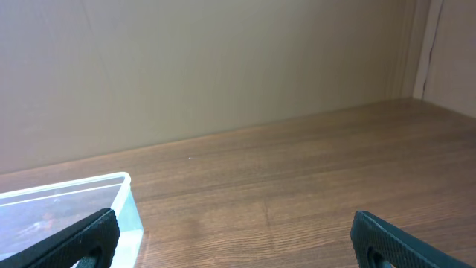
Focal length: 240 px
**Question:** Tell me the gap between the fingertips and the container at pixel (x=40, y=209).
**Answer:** about 35.9 cm

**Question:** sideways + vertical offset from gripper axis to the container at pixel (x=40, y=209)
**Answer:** left: 26.7 cm, down: 15.9 cm

